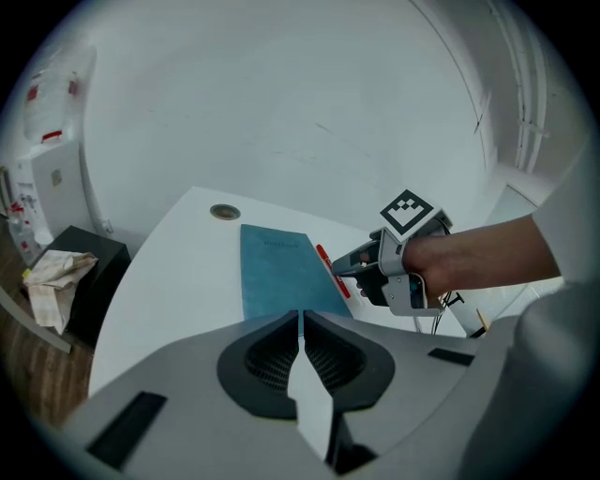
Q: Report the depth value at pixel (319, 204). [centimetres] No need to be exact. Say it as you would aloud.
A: seventy-one centimetres
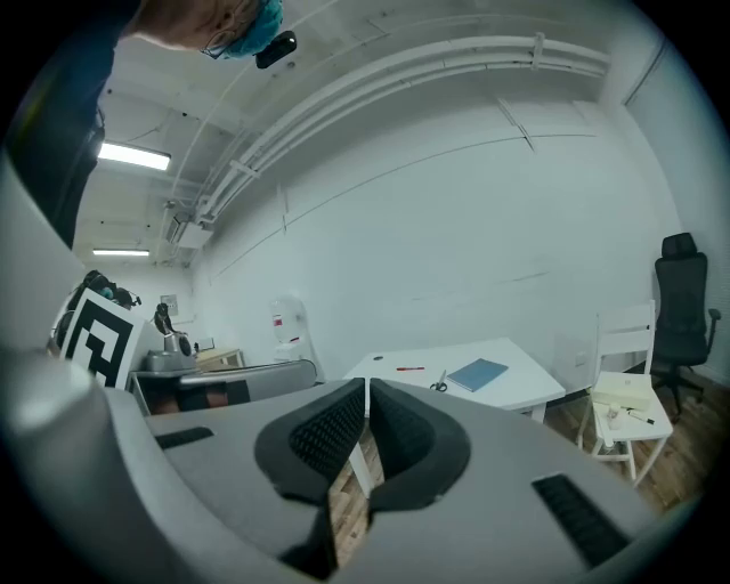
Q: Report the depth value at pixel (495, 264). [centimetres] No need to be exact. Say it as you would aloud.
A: one hundred two centimetres
